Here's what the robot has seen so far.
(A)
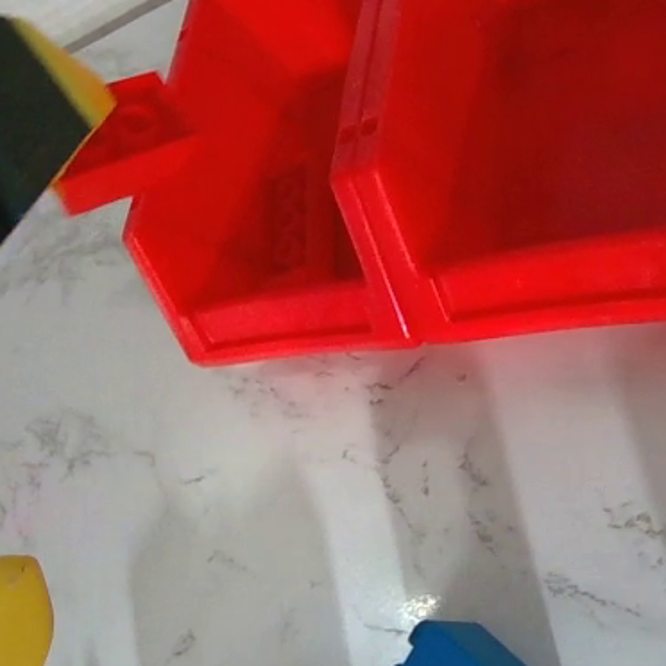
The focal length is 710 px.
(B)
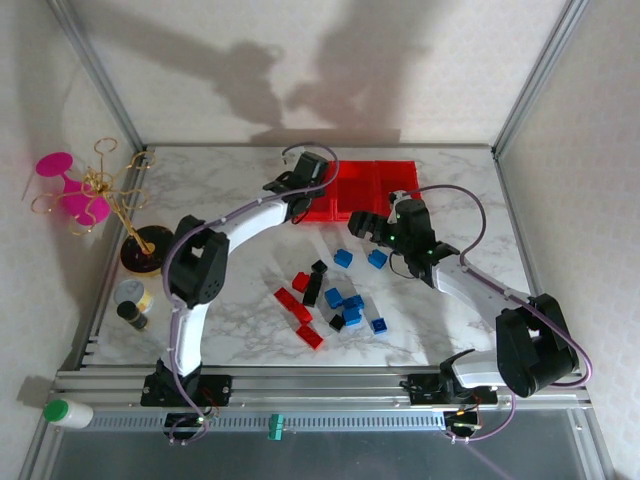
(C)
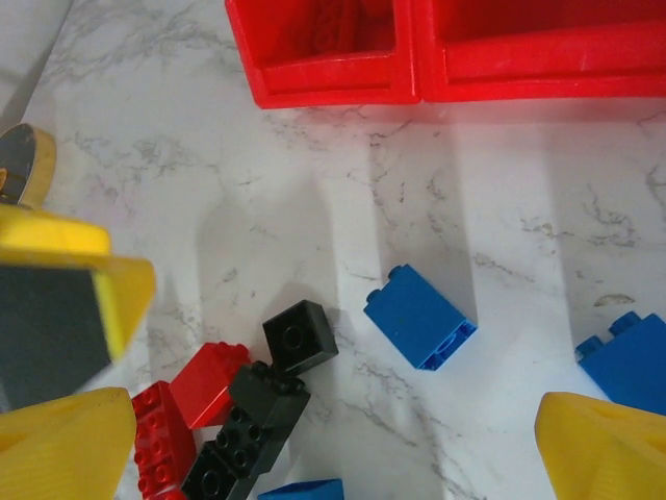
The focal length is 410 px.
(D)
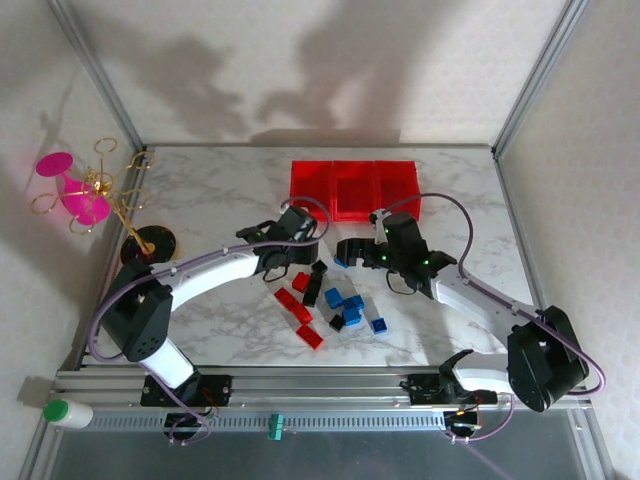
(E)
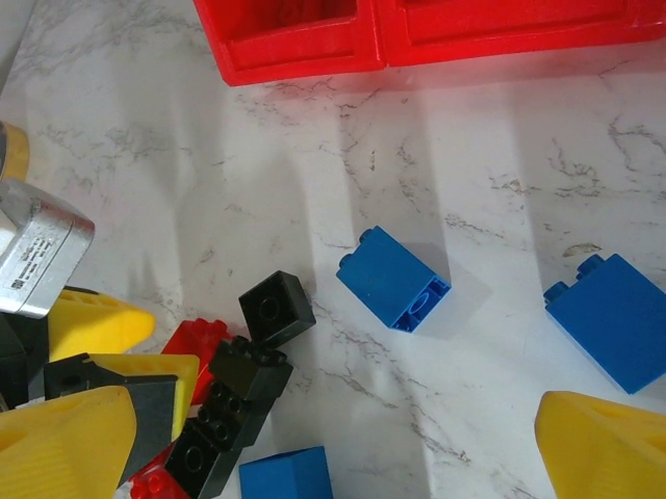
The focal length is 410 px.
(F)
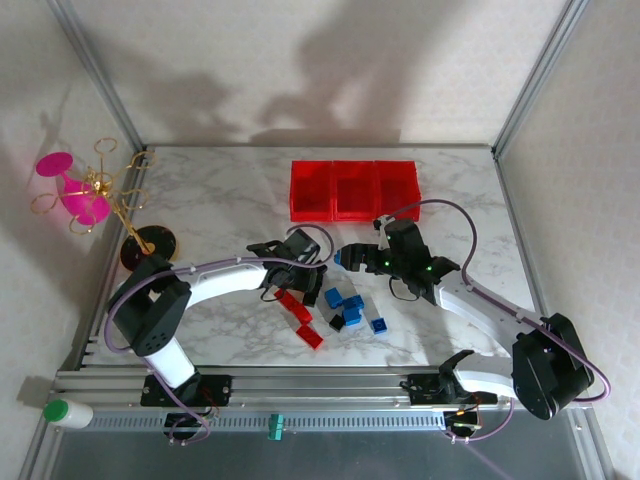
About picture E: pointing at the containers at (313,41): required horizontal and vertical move Move 1.4 cm to the left and 8.4 cm up to align with the containers at (313,41).
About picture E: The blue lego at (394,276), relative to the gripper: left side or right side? That's right.
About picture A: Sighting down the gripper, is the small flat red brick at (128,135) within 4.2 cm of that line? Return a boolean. false
